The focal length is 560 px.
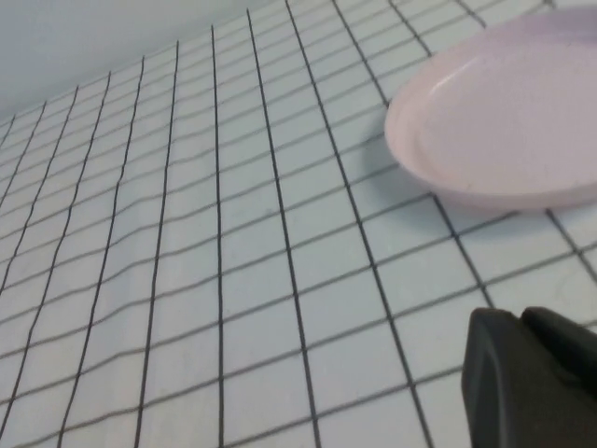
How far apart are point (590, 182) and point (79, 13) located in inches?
22.90

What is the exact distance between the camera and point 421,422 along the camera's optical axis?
0.800 feet

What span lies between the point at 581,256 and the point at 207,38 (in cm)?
52.2

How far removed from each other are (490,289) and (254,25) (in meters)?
0.470

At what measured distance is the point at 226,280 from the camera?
35.6 centimetres

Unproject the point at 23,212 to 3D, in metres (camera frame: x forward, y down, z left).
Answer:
(0.528, -0.018, 0.252)

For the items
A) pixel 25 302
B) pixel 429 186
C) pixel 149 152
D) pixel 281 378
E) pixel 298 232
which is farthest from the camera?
pixel 149 152

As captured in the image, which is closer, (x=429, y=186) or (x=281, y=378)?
(x=281, y=378)

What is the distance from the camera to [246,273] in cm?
35.3

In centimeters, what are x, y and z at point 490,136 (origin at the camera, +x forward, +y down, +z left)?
(35.4, -5.9, -12.2)

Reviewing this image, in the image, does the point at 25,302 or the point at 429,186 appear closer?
the point at 429,186

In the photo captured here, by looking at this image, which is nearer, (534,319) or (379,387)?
(534,319)

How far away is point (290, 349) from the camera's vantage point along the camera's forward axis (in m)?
0.298

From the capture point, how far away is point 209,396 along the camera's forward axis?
0.296 meters

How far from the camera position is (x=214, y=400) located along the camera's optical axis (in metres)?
0.293

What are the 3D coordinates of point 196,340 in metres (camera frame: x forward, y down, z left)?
(0.329, 0.063, 0.057)

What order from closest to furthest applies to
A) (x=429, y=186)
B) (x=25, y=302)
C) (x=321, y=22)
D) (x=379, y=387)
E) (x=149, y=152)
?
(x=379, y=387)
(x=429, y=186)
(x=25, y=302)
(x=149, y=152)
(x=321, y=22)

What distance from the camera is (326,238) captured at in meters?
0.349

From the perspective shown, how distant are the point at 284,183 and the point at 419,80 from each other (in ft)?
0.397

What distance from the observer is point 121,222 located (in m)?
0.450

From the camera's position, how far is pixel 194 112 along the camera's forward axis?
1.781 ft

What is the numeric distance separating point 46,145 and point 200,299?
14.76 inches

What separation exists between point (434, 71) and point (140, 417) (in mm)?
301
